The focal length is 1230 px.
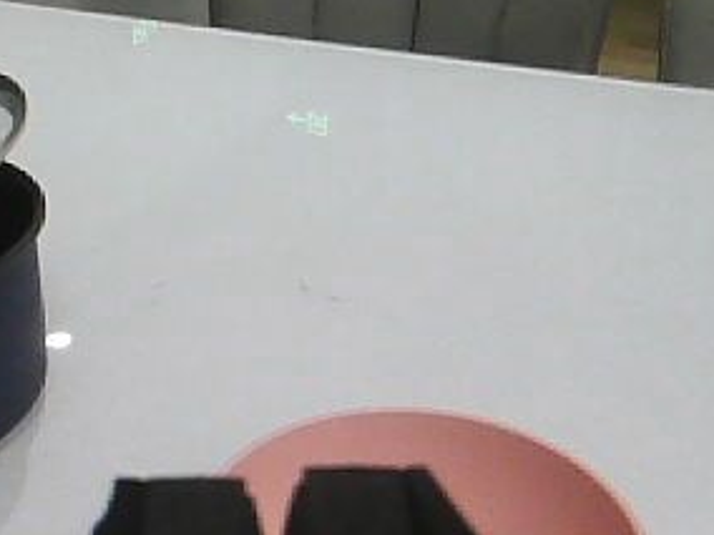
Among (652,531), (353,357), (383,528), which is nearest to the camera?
(383,528)

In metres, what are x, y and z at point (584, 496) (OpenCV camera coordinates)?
(0.070, 0.070, 0.394)

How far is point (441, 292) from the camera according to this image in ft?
2.070

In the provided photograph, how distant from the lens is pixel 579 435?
52.3cm

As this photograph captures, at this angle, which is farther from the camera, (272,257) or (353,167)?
(353,167)

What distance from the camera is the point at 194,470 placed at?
488 millimetres

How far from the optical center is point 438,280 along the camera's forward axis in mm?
642

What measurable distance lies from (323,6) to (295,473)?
1.121m

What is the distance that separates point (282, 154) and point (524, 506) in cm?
41.9

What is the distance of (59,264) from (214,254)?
0.273ft

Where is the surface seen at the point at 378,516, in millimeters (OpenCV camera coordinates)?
(2, 21, 107)

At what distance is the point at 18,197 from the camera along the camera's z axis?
0.526 meters

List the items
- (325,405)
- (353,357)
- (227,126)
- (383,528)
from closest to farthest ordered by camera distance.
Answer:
(383,528)
(325,405)
(353,357)
(227,126)

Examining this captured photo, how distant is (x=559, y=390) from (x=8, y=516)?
0.241m

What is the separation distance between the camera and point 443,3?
1443mm

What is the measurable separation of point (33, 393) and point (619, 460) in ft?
0.793

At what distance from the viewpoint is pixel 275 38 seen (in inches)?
39.99

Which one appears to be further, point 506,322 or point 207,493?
point 506,322

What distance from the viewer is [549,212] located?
0.720m

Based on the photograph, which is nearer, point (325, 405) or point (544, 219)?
point (325, 405)

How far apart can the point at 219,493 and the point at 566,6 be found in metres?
1.241

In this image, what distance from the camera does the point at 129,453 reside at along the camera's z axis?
498 mm

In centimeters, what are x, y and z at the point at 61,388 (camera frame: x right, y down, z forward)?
(-13.0, 5.3, 53.7)
